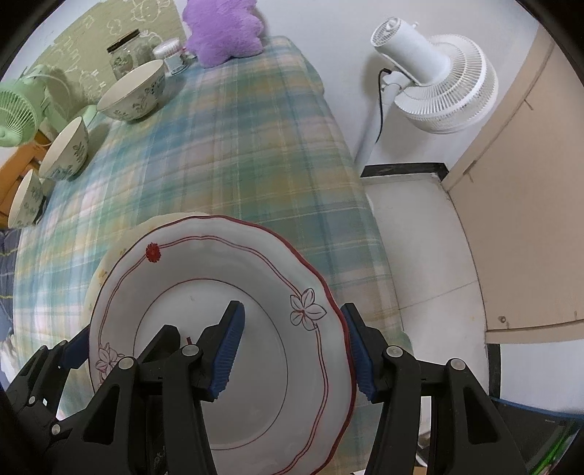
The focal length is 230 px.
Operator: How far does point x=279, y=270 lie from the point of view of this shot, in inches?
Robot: It's about 4.3 inches away.
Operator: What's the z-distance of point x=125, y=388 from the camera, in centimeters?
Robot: 4.9 centimeters or so.
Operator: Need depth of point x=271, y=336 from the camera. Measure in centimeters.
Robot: The depth is 11.9 centimeters.
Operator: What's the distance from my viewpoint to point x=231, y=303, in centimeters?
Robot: About 11.3 centimeters from the camera.
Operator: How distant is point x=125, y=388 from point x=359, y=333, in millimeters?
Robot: 93 millimeters or so.
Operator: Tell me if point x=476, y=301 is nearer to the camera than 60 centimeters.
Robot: No
